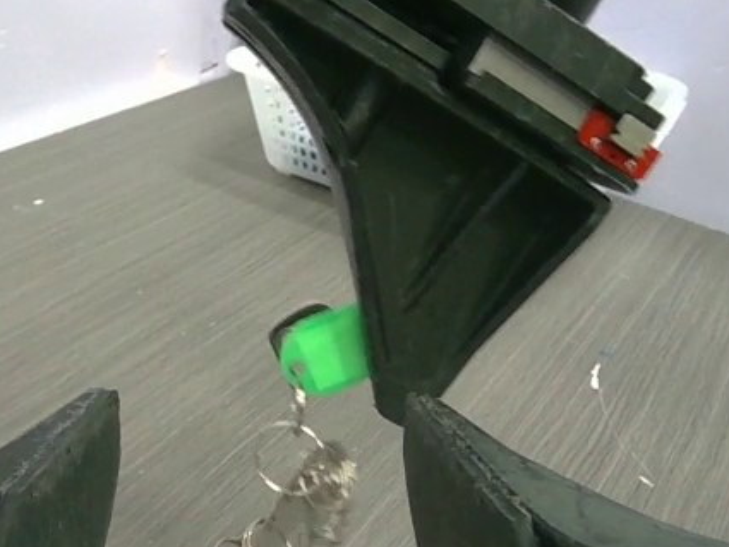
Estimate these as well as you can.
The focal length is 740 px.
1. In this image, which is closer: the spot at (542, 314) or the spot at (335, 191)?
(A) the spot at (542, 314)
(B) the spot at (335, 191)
B
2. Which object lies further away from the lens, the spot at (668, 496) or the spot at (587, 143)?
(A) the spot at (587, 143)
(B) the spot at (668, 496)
B
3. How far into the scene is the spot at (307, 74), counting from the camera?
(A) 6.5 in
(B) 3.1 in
A
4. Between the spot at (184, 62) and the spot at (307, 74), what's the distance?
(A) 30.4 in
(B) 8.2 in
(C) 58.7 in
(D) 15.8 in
A
